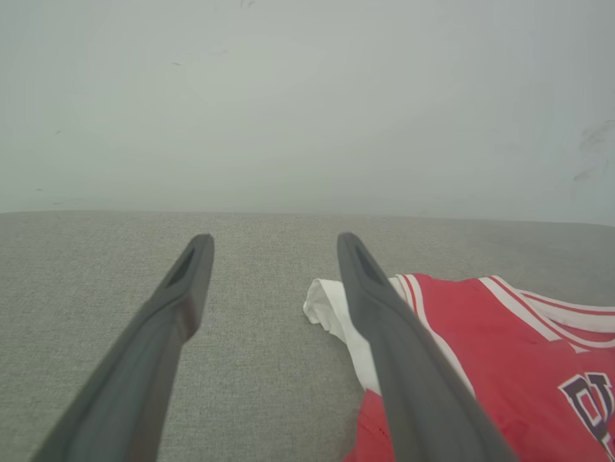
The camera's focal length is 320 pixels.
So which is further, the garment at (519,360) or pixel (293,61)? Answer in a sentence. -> Measured from the camera, the farther of the garment at (519,360) and pixel (293,61) is pixel (293,61).
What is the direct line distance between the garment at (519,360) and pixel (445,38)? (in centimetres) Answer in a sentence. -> A string stretched from the garment at (519,360) to pixel (445,38) would measure 50.9 cm.
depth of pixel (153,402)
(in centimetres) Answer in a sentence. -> The estimated depth of pixel (153,402) from the camera is 6.0 cm.
